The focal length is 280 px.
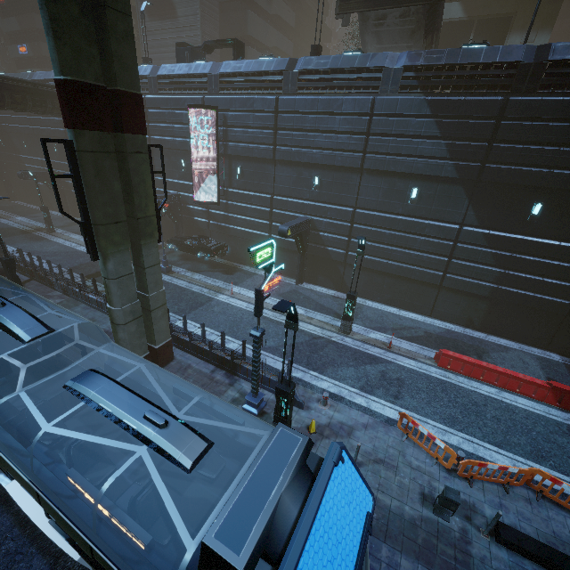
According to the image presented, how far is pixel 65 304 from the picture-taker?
16516mm

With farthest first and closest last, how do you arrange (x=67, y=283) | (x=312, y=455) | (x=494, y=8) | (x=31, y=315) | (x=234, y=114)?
1. (x=494, y=8)
2. (x=234, y=114)
3. (x=67, y=283)
4. (x=31, y=315)
5. (x=312, y=455)

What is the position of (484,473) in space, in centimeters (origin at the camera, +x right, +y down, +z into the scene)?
(618, 582, 881)

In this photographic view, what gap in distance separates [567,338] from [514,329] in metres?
2.31

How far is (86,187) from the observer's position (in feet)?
26.6

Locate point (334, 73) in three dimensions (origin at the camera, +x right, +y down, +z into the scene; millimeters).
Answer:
(2840, -12153, 16375)

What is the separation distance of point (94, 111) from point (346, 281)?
1632 cm

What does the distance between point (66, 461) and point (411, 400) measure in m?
11.5

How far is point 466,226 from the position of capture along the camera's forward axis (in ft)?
51.4

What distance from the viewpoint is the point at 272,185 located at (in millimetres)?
20234

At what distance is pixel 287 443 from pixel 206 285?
16496 millimetres

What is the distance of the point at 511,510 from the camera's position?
8391 mm

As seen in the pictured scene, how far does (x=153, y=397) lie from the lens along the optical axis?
7219mm

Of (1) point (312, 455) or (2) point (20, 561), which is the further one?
(2) point (20, 561)

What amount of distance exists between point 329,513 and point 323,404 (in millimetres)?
7373

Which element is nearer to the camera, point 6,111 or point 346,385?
point 346,385

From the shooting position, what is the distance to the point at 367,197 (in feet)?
57.5

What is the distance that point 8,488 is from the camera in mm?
6301

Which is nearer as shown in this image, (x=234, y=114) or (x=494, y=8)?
(x=234, y=114)

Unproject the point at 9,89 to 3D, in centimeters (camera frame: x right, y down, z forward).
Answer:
(-1999, -1418, 2067)

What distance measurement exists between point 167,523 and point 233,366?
7391mm

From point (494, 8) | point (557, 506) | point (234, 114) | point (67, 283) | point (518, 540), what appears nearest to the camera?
point (518, 540)

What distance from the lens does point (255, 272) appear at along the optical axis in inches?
895
